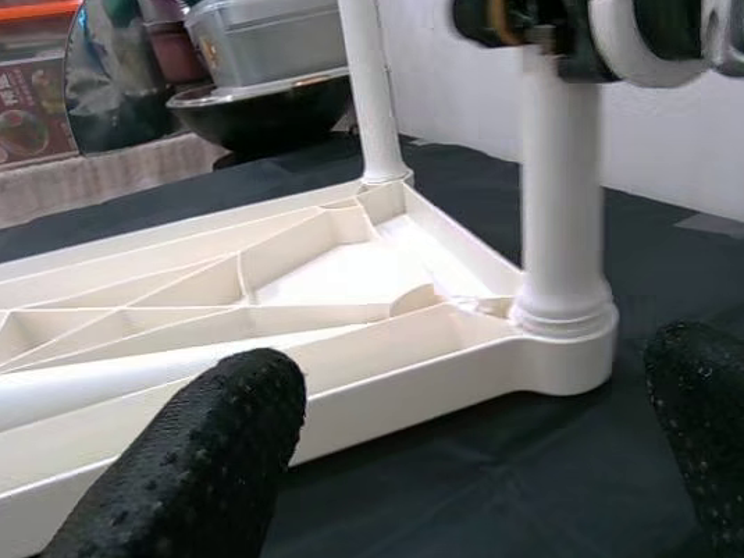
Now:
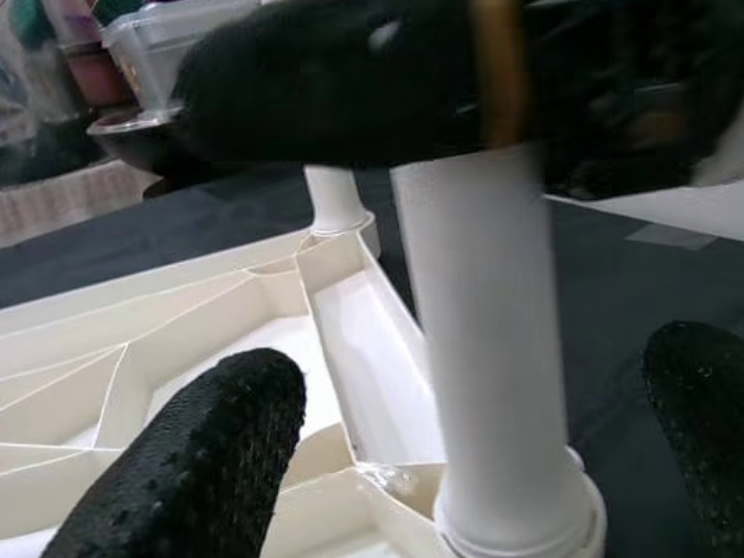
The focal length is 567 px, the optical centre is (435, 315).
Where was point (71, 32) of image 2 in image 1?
[155, 11]
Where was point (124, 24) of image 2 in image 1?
[209, 5]
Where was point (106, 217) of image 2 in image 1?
[182, 184]
